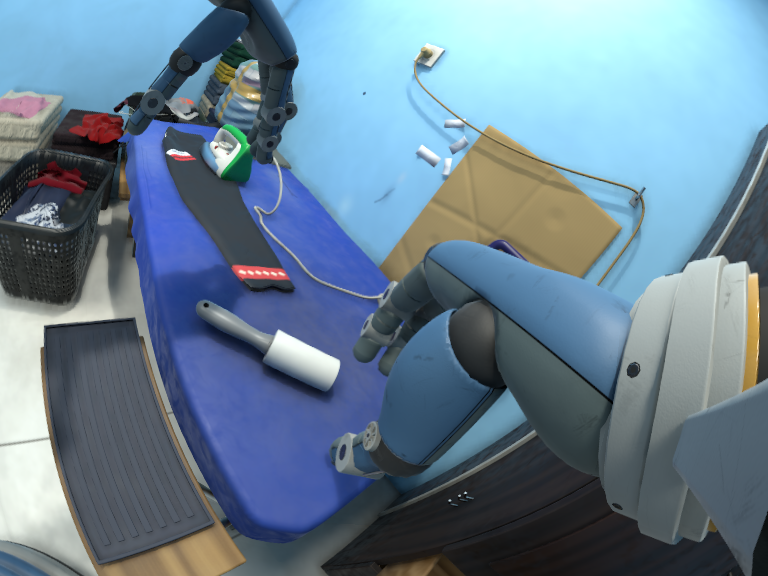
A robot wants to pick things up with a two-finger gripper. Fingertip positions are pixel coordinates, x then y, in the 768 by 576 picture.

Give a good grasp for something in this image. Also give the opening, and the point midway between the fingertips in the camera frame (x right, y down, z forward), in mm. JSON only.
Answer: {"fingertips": [[251, 361], [264, 328]], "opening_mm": 70, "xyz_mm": [-176, 79, 393]}

